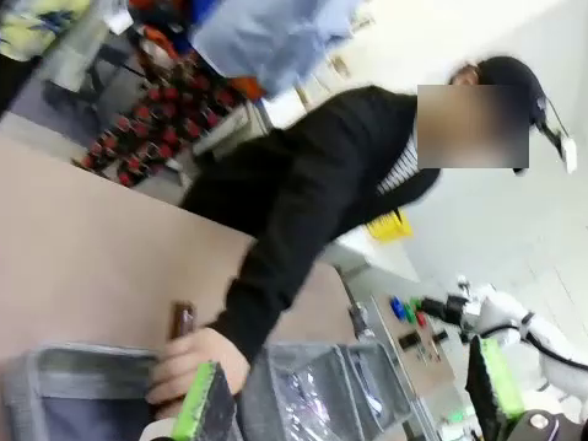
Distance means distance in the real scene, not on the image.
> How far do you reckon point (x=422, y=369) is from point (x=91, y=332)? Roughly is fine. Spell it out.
Two hundred fifteen centimetres.
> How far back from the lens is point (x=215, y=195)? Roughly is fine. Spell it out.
One hundred eleven centimetres.
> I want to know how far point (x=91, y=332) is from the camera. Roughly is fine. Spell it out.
Fifty-one centimetres.
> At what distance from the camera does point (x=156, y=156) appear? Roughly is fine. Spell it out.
One hundred seventy-seven centimetres.
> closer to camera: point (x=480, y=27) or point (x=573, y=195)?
Point (x=480, y=27).
